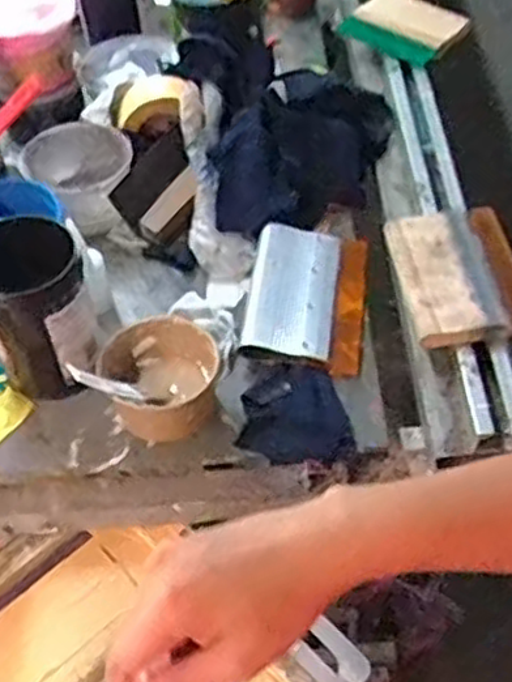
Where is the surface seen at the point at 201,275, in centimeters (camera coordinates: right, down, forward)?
(-6.0, -7.1, 97.1)

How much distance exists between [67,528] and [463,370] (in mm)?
428

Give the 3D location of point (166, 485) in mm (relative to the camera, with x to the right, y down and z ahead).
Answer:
(-89, 144, 851)

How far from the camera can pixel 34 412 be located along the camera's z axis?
2.829 feet

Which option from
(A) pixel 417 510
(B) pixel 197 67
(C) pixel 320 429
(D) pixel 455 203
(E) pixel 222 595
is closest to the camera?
(E) pixel 222 595

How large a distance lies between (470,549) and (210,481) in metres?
0.429

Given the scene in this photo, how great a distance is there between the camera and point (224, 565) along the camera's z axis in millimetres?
405

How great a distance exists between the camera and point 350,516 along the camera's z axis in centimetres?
43.4

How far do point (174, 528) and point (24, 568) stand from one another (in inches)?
6.17

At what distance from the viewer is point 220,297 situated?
95.3 centimetres

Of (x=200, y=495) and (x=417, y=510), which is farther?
(x=200, y=495)

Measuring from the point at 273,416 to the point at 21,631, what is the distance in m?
0.335

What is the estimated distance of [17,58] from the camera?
3.435ft

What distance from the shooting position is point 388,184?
106.3 centimetres

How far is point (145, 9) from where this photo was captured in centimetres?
117.9

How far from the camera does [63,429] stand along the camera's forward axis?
2.804 ft

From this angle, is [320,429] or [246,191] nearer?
[320,429]

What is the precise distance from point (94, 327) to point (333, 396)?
0.823 ft

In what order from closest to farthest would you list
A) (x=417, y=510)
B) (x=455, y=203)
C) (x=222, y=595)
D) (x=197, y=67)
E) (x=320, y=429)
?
(x=222, y=595) < (x=417, y=510) < (x=320, y=429) < (x=455, y=203) < (x=197, y=67)

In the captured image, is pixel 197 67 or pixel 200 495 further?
pixel 197 67

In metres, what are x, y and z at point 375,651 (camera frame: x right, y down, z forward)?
(0.163, 0.424, 1.137)

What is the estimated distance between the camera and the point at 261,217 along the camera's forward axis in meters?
0.988

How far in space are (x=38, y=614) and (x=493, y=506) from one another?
57.3 centimetres
